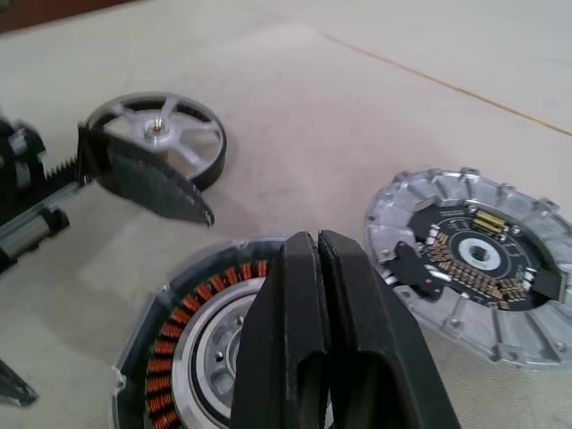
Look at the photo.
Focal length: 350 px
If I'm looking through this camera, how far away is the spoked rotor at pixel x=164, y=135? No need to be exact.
21 cm
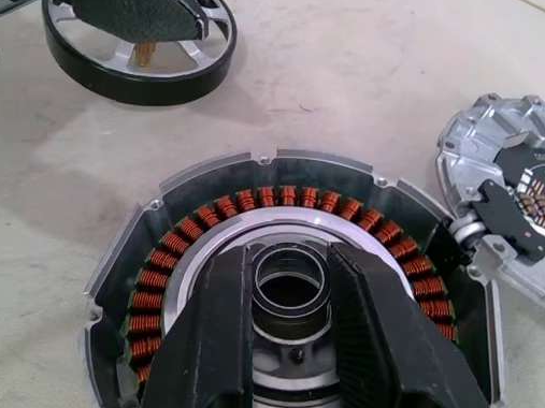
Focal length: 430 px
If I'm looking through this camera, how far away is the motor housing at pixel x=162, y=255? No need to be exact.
11 cm
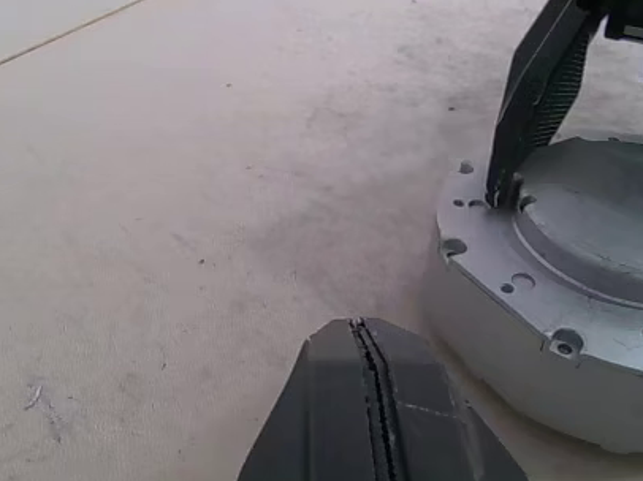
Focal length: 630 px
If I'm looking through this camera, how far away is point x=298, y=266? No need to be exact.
19 cm
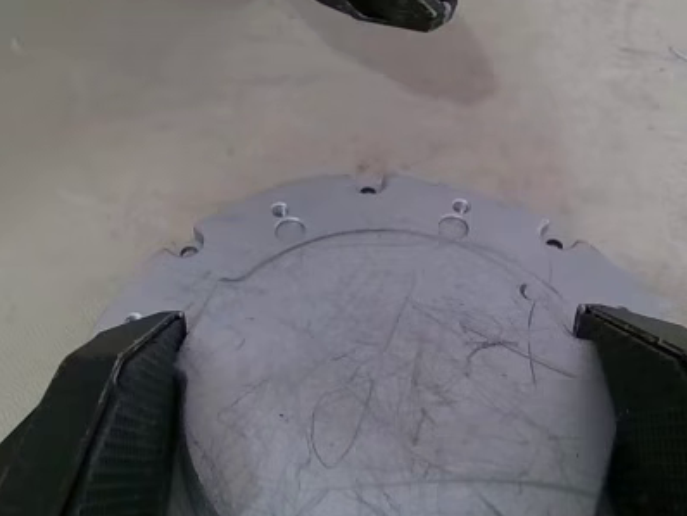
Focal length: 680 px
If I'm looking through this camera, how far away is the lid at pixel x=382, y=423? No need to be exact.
9 cm
